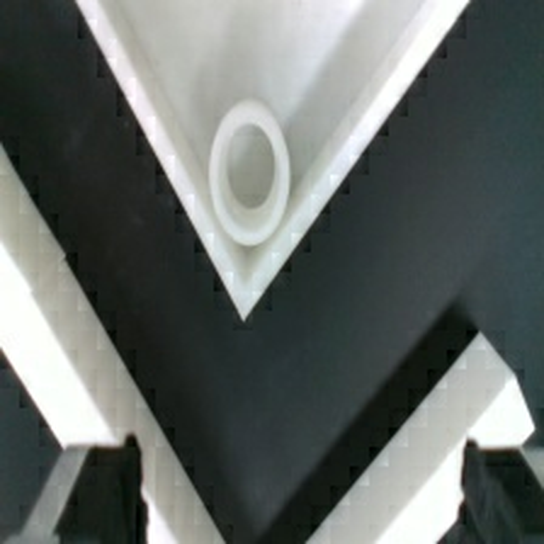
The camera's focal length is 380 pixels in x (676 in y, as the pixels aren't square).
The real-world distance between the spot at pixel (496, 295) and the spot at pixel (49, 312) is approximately 21.4 cm.
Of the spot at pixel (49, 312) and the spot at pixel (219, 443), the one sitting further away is the spot at pixel (219, 443).
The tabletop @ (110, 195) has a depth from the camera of 18.1 cm.
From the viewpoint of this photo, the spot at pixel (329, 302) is 19.5 cm away.
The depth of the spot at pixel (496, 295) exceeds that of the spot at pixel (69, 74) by 2.6 cm.
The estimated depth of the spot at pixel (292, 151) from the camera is 18.1 cm.
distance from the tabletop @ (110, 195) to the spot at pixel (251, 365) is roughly 8.3 cm
